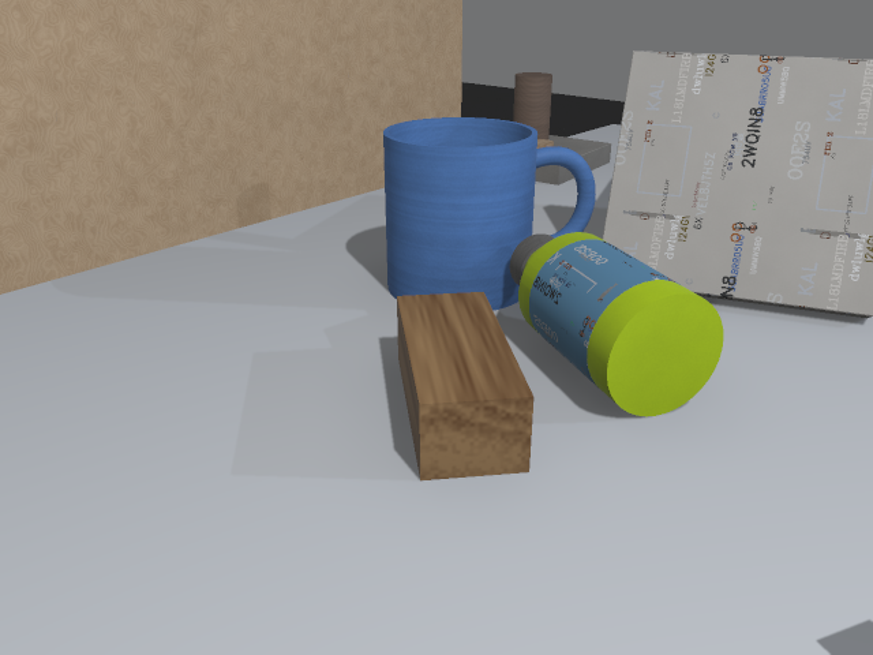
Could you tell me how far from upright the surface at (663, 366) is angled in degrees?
0 deg
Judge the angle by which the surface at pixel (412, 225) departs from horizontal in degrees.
90 deg
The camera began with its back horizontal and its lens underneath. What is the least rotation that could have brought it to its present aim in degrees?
65 deg
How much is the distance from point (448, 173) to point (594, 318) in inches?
4.4 in
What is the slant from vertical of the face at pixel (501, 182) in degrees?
0 deg
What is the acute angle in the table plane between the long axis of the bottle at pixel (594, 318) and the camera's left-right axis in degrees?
70 deg
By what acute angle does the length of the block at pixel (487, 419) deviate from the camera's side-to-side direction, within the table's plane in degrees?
83 deg
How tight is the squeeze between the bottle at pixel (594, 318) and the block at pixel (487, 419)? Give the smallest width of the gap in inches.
0.7 in
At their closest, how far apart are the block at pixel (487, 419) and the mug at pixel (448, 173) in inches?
1.8 in
